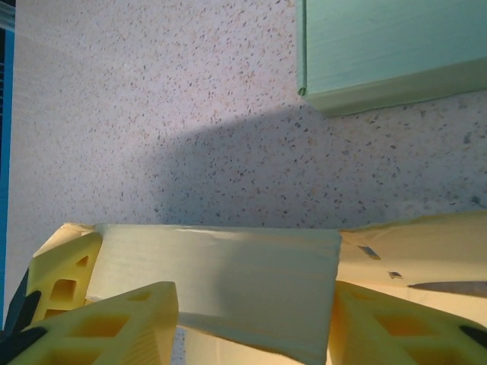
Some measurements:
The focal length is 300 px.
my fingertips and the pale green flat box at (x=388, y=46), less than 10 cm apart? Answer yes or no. no
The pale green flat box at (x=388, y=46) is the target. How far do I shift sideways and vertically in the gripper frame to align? right 6.6 cm / up 7.0 cm
